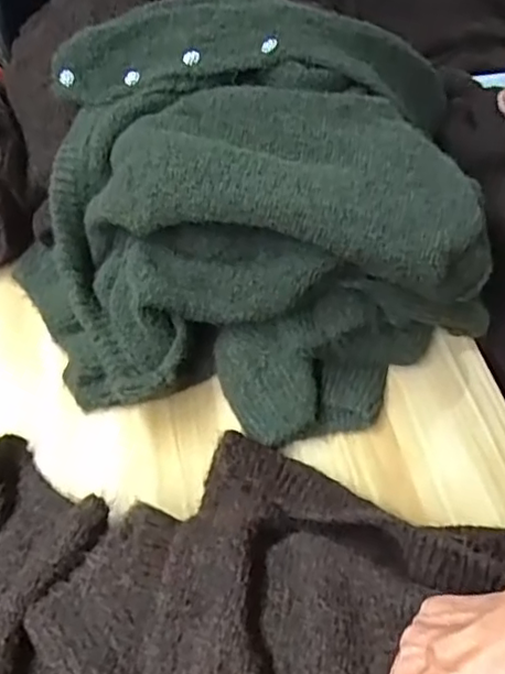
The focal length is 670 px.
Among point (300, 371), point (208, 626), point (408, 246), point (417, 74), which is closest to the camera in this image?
point (208, 626)

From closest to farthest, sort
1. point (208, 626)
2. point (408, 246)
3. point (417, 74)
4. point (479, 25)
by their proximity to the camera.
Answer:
point (208, 626)
point (408, 246)
point (417, 74)
point (479, 25)

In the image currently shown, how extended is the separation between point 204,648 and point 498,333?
427 mm

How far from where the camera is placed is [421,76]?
68.9cm

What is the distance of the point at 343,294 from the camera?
56.5 centimetres

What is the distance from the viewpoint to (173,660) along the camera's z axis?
1.360 feet

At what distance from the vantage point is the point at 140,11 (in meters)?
0.608

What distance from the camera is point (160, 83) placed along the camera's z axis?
0.587 metres

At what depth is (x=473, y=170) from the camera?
710 mm

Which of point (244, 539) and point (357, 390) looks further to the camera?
point (357, 390)

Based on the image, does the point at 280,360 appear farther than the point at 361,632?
Yes

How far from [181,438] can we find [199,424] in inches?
0.80

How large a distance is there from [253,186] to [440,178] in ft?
0.543

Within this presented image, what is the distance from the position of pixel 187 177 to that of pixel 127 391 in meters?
0.182

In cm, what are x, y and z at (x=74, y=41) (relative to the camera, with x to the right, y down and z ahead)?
(-16.5, -27.4, 60.5)

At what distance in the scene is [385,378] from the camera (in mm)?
617

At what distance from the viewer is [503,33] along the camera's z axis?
41.48 inches

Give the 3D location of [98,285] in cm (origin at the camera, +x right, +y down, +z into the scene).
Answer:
(-14.4, -4.8, 62.3)

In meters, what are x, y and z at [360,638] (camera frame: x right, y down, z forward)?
(0.068, 0.189, 0.427)

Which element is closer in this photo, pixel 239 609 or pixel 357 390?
pixel 239 609

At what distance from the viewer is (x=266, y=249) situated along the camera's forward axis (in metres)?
0.555

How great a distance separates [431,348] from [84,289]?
326 millimetres

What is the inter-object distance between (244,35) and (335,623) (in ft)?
1.562
